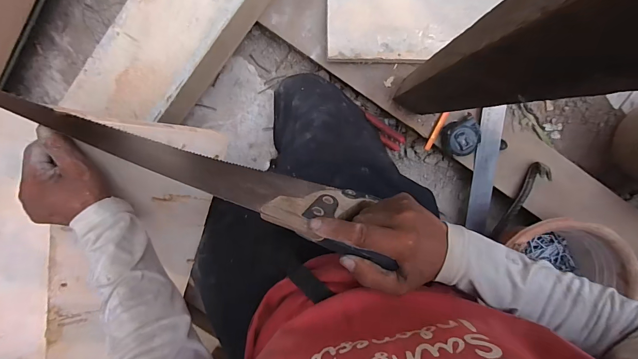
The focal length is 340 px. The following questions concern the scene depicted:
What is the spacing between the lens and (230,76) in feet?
2.309

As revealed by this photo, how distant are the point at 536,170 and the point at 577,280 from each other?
31.9cm

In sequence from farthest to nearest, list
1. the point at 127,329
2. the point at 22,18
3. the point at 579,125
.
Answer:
the point at 579,125, the point at 22,18, the point at 127,329

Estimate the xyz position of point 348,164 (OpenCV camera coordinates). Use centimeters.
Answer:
(4.5, -2.3, 51.3)

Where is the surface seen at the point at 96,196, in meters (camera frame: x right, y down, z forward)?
(-0.258, 0.020, 0.398)

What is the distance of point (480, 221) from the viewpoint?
67.6cm

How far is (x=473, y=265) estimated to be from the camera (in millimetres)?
344

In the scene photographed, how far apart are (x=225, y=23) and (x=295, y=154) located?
0.733 ft

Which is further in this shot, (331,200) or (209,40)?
(209,40)

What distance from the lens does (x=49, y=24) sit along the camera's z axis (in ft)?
2.286

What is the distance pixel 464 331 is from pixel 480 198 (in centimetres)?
43.4

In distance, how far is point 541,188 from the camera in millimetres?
640

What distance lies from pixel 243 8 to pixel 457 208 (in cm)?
55.9

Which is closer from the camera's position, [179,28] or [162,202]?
[162,202]

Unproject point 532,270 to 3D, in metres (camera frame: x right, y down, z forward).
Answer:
(0.218, 0.093, 0.349)

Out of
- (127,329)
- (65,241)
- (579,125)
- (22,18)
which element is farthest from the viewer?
(579,125)

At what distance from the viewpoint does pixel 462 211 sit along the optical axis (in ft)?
2.365

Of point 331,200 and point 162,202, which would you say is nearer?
point 331,200

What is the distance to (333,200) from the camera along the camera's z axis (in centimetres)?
37.9

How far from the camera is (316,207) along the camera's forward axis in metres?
0.357

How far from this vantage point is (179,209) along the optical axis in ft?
1.723

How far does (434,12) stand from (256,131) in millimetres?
401

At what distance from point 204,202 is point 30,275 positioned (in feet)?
1.104
